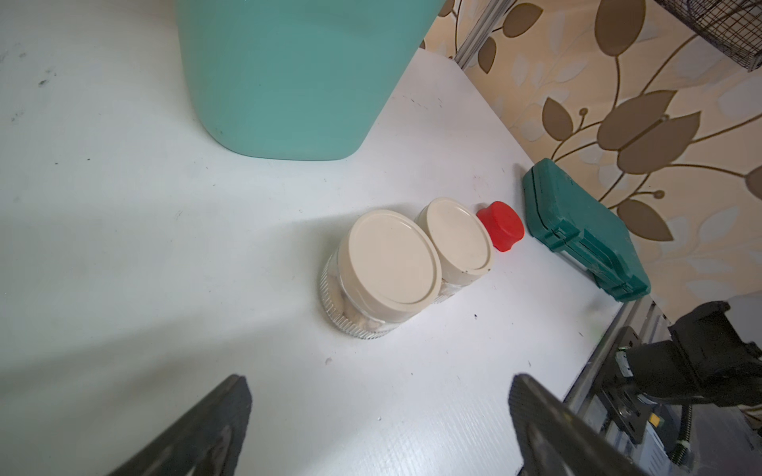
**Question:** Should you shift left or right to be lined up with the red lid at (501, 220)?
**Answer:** right

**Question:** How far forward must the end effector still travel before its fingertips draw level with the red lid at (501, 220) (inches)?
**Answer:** roughly 11 inches

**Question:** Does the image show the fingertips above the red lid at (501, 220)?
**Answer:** no

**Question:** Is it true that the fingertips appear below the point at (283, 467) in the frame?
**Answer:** no

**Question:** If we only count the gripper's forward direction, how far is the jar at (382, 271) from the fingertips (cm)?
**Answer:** roughly 9 centimetres

